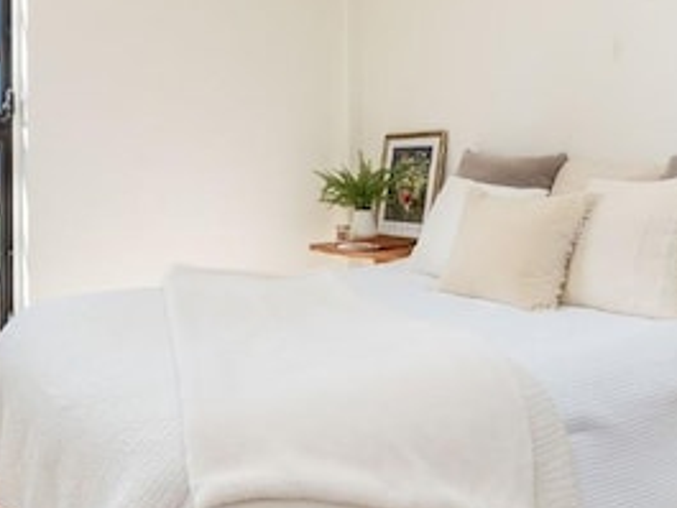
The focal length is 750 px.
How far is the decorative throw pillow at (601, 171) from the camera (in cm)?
254.1
